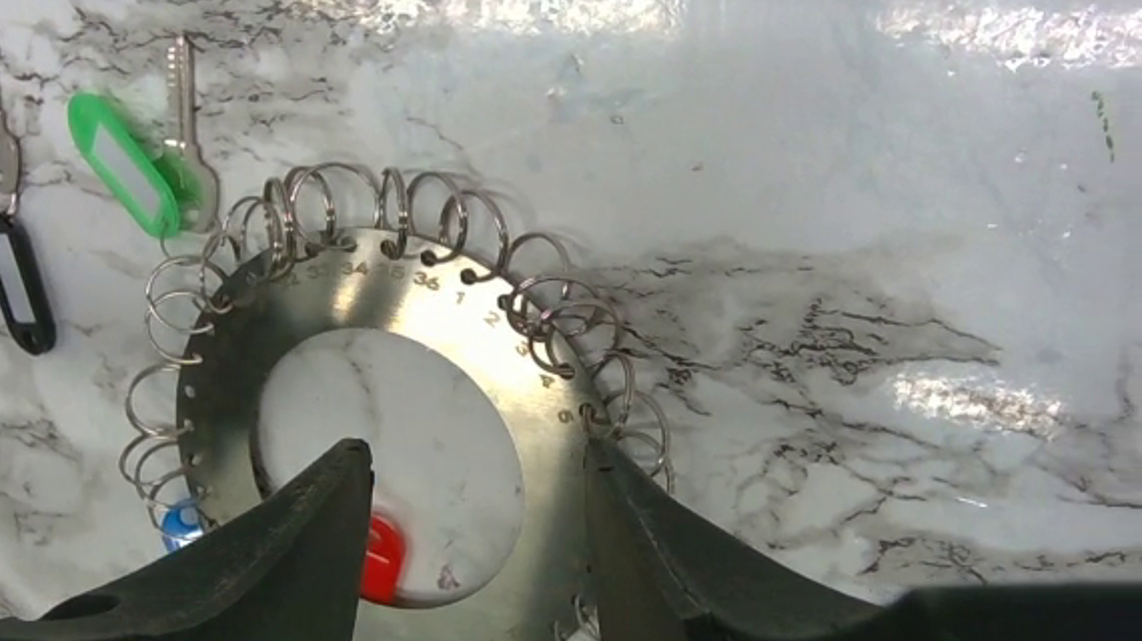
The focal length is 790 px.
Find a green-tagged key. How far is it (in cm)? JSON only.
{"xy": [97, 129], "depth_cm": 22.6}
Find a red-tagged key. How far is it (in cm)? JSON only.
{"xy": [387, 547], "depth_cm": 23.3}
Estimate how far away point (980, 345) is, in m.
0.165
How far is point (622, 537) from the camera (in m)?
0.101
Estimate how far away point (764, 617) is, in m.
0.067
